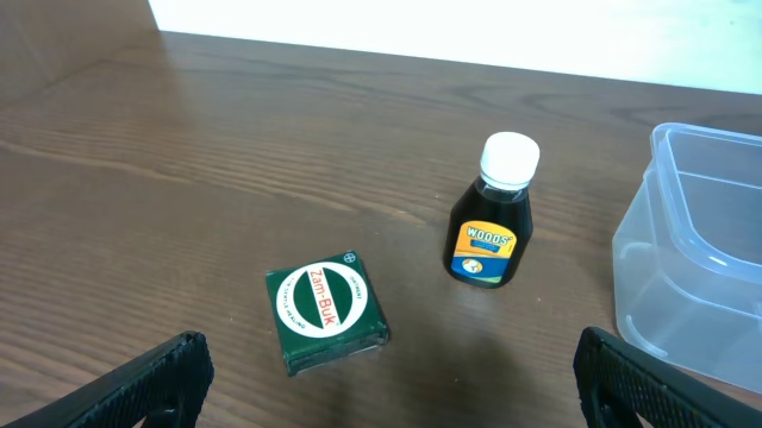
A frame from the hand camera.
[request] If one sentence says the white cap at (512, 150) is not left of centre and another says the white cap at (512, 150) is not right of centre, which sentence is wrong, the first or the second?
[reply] The second
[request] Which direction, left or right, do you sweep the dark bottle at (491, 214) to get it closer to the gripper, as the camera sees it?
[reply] Left
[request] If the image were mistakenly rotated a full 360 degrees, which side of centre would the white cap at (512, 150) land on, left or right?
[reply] Right
